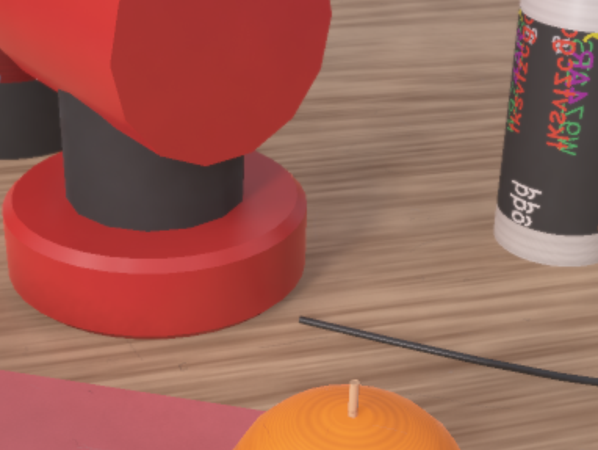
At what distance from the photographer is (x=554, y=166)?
50.1 centimetres

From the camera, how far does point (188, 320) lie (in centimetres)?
45.6

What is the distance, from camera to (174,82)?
0.418 metres

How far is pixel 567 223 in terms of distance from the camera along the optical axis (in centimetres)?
51.1

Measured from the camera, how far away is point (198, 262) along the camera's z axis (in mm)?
448

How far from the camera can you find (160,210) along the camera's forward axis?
1.513ft

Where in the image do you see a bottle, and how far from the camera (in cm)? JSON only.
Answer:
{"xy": [581, 57], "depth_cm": 47.8}

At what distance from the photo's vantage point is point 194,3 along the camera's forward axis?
411 mm

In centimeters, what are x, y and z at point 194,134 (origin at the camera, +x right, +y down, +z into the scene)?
(-3.7, -3.2, 43.2)

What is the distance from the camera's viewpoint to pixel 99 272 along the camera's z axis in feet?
1.461

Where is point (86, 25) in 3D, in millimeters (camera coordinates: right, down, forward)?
(-71, -66, 408)
